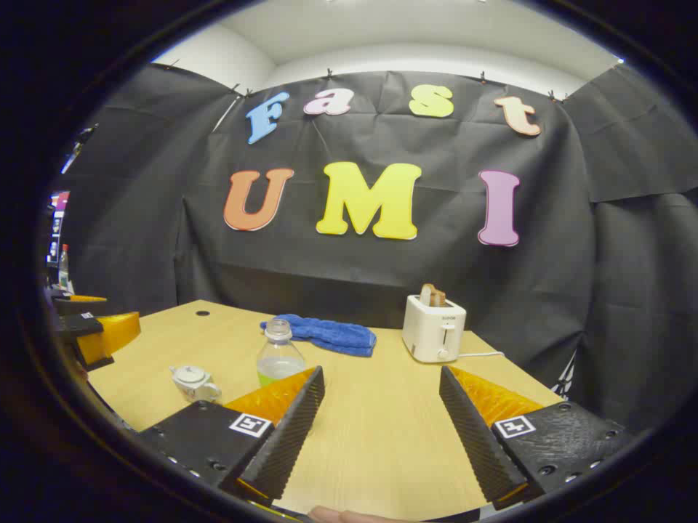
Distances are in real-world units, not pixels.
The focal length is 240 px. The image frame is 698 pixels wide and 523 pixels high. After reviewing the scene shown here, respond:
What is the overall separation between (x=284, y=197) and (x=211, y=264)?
50.4 cm

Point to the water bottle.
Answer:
(279, 357)

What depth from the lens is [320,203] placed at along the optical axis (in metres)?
0.875

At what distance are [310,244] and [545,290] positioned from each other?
892 mm

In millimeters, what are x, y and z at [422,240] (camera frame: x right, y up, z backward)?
(246, 81, -763)

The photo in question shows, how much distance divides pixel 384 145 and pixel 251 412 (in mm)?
984

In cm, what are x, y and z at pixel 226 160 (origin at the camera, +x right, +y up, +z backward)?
(-68.9, 61.4, -103.4)

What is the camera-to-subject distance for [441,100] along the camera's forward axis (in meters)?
0.794

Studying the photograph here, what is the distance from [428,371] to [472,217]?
0.578 m

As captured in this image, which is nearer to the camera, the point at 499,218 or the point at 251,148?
the point at 499,218

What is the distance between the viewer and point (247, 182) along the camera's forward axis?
3.192ft

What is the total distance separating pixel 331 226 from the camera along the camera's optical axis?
0.853m

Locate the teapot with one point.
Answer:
(195,383)

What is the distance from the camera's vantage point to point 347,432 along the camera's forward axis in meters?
0.264

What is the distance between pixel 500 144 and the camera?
0.691 m

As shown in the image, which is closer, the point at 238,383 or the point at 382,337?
the point at 238,383

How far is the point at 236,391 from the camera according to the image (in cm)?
35.2

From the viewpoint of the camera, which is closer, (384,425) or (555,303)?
(384,425)

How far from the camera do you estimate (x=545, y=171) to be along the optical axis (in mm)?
606
